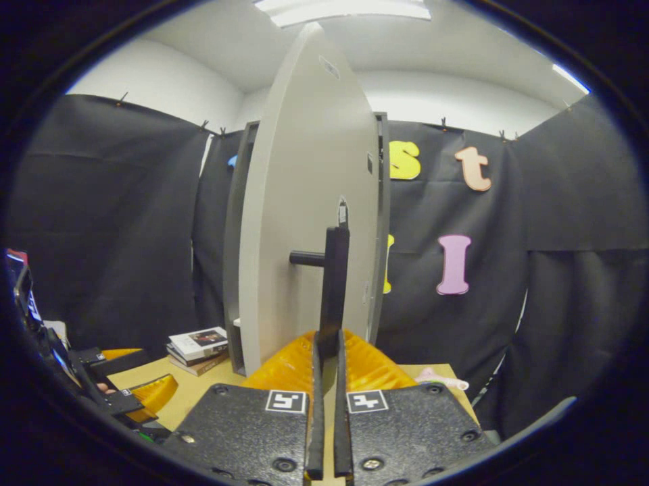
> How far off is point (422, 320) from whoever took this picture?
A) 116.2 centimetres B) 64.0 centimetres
B
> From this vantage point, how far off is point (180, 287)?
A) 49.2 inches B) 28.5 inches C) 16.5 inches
B
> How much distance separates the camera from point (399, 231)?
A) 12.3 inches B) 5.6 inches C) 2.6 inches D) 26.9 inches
D
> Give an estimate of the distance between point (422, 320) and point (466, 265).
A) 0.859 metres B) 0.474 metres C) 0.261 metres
C
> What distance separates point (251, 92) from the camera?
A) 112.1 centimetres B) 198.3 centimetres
A
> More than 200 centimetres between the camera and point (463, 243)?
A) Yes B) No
B
